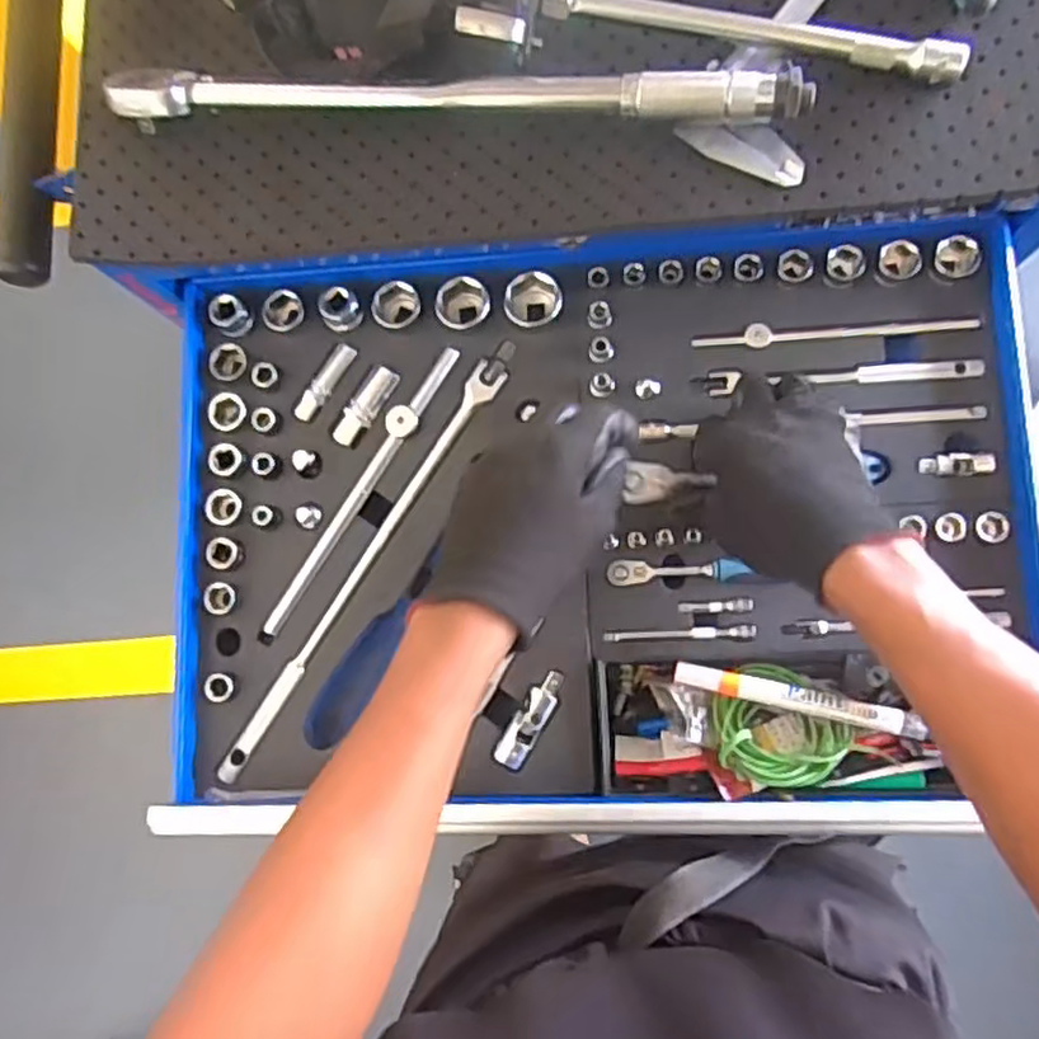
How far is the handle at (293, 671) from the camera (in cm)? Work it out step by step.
Edges: (510, 344), (219, 783)
Physical size ≈ 38.4 cm
Size in the image = √((510 − 219)² + (783 − 344)²) = 527 px
Focal length ≈ 810 px
Distance from the camera = focal length × physical size / size in the image = 810 × 38.4 / 527 = 59.0 cm
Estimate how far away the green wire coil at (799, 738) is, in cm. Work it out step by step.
Edges: (711, 732), (862, 732)
Physical size ≈ 10.0 cm
Size in the image = 862 − 711 = 151 px
Distance from the camera = focal length × physical size / size in the image = 810 × 10.0 / 151 = 53.6 cm
